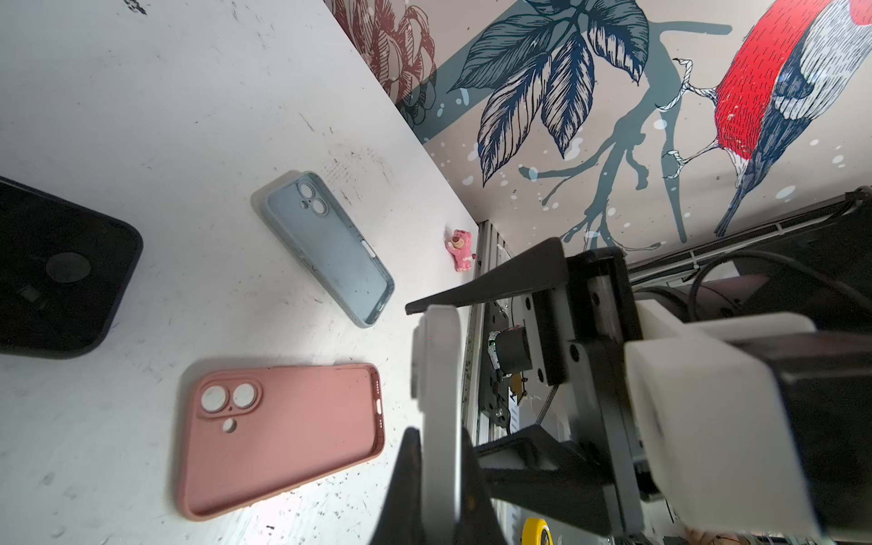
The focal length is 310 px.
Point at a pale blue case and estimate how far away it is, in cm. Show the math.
Position in the image: (330, 250)
Opposite edges: (279, 182), (378, 316)
Apparent size = √((378 - 279)² + (316 - 182)²) = 167 px
Physical size ≈ 15.4 cm
Depth = focal length · physical size / apparent size = 310 · 15.4 / 167 = 28.6 cm
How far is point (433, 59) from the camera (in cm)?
52.2
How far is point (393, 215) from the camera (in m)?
0.413
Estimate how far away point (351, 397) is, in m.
0.270
